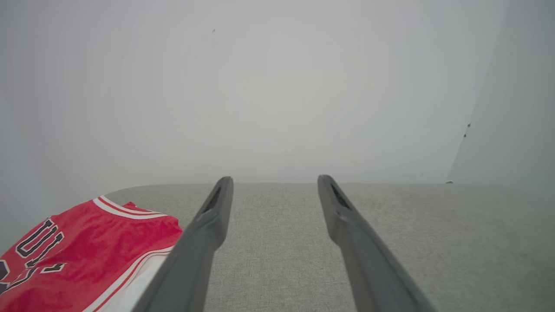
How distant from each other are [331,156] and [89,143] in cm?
64.8

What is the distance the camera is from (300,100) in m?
0.527

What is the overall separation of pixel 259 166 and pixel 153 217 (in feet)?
1.045

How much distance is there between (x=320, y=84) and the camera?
515 mm

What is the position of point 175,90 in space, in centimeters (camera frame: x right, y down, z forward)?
(-24.9, -14.4, 50.9)

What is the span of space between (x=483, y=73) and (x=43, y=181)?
1.227m

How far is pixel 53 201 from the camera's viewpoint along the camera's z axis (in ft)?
1.909

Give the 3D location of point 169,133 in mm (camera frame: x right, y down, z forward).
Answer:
(-281, -41, 545)

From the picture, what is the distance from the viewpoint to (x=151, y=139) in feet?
1.793

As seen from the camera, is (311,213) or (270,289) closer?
(270,289)

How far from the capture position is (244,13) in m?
0.456

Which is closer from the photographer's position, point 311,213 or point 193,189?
point 311,213

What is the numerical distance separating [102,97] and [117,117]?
0.056 metres

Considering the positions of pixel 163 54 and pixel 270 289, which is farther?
pixel 163 54

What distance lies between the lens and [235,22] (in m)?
0.462

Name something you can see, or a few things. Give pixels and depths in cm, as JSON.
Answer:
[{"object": "garment", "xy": [86, 251], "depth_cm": 25.3}]

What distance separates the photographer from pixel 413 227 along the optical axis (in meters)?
0.322

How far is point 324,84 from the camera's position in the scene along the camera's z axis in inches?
20.28
